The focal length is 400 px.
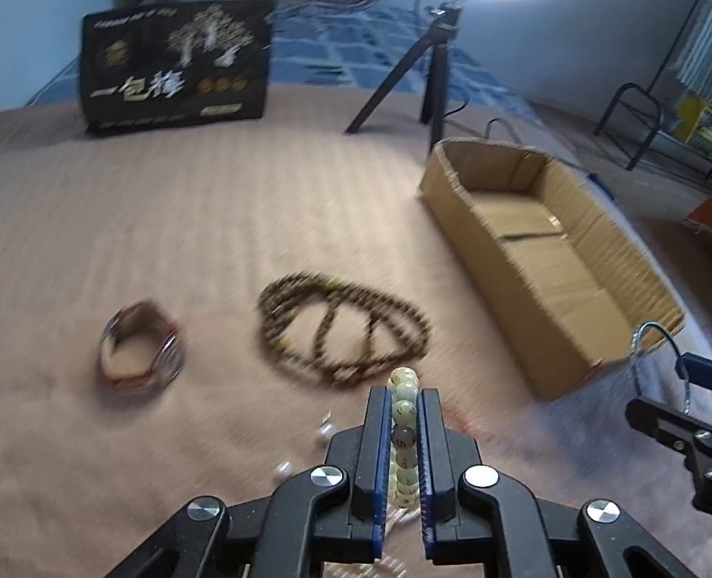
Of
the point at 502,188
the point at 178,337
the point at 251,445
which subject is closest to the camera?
the point at 251,445

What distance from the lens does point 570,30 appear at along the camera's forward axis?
1.437 m

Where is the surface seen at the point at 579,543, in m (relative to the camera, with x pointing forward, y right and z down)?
(0.052, 0.039, 0.046)

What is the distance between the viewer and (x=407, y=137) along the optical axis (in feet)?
1.614

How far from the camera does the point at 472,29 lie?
1.459 metres

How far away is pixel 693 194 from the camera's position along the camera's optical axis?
166.9 centimetres

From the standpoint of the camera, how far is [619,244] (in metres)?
0.342

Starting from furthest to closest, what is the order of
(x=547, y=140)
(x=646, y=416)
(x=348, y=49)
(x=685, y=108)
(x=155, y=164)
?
(x=685, y=108), (x=348, y=49), (x=547, y=140), (x=155, y=164), (x=646, y=416)

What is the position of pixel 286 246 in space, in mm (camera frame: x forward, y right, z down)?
(326, -58, -35)

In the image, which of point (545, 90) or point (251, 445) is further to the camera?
point (545, 90)

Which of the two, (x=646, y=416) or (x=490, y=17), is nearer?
(x=646, y=416)

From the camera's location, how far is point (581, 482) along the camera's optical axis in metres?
0.230

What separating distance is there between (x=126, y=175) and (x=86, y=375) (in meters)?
0.223

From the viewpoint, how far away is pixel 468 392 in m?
0.267

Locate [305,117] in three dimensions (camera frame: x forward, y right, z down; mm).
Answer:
(478, -69, -221)

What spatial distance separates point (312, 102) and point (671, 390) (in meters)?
0.566

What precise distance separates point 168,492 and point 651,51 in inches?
103.55

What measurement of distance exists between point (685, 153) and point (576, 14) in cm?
136.9

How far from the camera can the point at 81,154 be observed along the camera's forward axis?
1.184 ft

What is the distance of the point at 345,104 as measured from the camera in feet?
1.706

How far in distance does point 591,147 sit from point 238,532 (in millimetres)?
2010

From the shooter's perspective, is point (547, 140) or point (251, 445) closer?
point (251, 445)

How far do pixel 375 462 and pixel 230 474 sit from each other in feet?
0.539
